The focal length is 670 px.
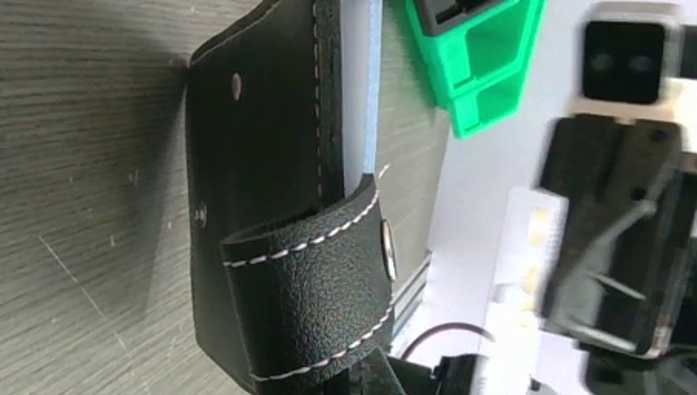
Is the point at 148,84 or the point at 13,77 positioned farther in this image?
the point at 148,84

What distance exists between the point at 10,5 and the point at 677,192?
273 mm

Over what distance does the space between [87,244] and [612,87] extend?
25.2cm

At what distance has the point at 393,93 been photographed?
525 millimetres

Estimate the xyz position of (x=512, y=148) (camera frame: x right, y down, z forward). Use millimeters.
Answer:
(196, -56, 806)

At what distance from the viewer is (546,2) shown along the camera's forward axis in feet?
2.506

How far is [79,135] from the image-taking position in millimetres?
195

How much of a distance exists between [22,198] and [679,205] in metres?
0.269

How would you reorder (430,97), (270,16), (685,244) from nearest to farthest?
(270,16)
(685,244)
(430,97)

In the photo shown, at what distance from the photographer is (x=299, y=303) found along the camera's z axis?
10.4 cm

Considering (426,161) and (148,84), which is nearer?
(148,84)

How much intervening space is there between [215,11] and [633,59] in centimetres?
19.4

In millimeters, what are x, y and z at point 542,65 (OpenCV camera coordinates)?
(221, -148, 779)

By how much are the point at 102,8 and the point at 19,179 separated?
55 mm

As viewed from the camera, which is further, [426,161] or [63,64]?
[426,161]

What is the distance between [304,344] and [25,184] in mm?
111

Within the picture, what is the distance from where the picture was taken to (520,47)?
576 mm

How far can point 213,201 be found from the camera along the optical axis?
0.196 m

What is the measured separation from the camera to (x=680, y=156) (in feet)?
0.963

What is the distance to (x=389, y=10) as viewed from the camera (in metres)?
0.462

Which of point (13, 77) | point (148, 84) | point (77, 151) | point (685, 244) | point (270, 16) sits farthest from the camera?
point (685, 244)

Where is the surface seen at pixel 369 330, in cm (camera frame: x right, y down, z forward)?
(0.4, 2.3, 11.2)

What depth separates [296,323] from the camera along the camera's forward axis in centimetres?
10.5
